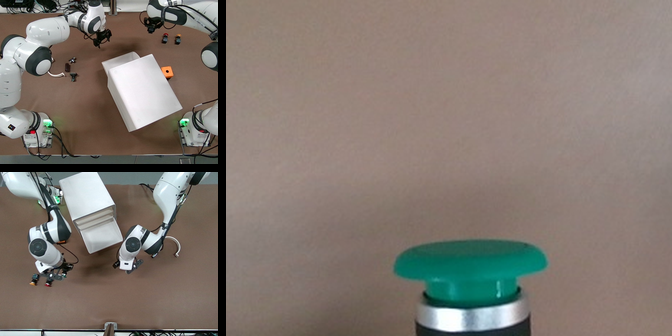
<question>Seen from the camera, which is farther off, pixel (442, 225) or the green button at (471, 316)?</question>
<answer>pixel (442, 225)</answer>
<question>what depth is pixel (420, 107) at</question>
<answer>12.4 inches</answer>
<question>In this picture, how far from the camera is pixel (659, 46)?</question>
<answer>11.8 inches</answer>
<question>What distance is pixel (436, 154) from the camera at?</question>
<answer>12.4 inches</answer>
